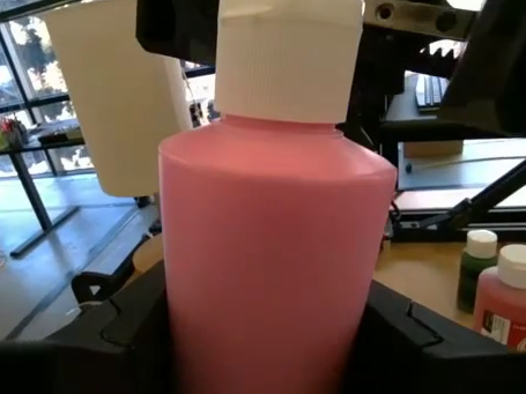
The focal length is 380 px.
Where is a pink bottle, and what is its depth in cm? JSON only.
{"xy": [279, 191], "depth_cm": 5.6}
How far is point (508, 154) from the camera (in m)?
2.46
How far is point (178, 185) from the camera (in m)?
0.06
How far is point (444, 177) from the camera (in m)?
2.37
